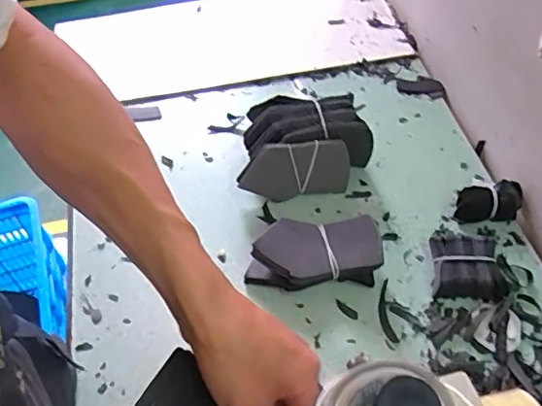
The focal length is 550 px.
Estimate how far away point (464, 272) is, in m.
0.60
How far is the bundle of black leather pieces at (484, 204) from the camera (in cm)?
67.5
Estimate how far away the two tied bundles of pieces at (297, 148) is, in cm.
70.5
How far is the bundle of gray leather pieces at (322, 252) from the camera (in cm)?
62.7
